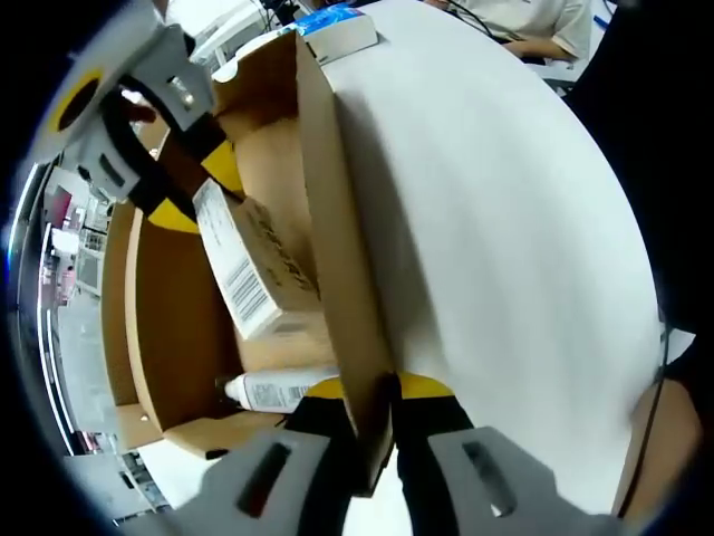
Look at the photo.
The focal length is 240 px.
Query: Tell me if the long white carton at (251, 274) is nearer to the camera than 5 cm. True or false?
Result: False
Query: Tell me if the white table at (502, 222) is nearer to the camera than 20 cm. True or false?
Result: True
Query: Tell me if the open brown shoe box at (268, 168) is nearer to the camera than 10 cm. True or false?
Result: False
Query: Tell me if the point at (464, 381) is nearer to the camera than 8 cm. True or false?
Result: False
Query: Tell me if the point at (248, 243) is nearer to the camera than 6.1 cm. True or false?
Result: False
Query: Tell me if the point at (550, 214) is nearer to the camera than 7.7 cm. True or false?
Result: False
